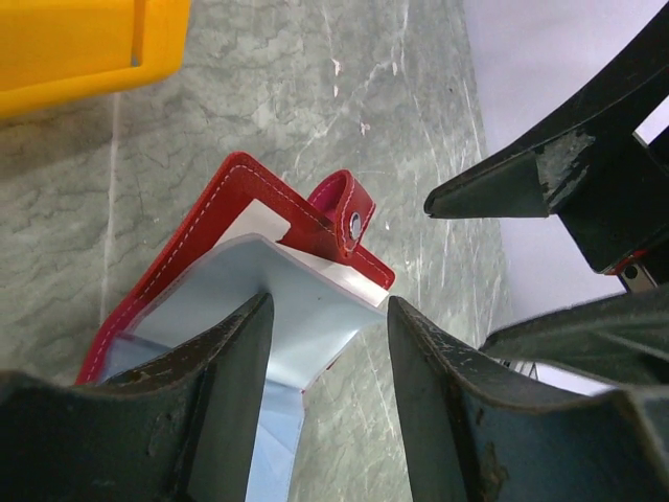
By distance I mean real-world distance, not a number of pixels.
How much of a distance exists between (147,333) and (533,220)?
0.48 m

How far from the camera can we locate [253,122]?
0.19 meters

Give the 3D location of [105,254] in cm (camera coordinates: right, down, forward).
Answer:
(-7.7, 0.0, 13.7)

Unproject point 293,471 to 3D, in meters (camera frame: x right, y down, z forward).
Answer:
(-0.020, 0.106, 0.199)

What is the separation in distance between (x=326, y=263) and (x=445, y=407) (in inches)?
3.56

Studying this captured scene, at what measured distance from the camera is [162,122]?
156 mm

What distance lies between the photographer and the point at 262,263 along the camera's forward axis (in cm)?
13.4

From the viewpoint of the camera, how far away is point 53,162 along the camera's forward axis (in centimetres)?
12.6

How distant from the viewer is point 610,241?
7.08 inches

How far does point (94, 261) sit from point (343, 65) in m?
0.19

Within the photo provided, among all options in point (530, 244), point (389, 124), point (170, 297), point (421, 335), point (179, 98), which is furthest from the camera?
point (530, 244)

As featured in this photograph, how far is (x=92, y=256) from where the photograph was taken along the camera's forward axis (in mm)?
134

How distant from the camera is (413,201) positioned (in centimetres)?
31.6

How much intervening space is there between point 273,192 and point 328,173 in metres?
0.10

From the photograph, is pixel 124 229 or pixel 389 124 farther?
pixel 389 124

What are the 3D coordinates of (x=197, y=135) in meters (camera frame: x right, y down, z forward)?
(-0.056, -0.049, 0.168)

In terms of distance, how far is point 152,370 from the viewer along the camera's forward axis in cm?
7.3

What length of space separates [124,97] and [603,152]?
0.19 m

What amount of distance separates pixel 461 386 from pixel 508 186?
132mm

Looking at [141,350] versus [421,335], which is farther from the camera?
[141,350]

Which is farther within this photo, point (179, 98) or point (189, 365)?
point (179, 98)

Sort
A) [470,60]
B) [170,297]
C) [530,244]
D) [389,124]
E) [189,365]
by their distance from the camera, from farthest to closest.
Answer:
[530,244] > [470,60] > [389,124] > [170,297] > [189,365]

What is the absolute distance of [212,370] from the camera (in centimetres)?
7.8
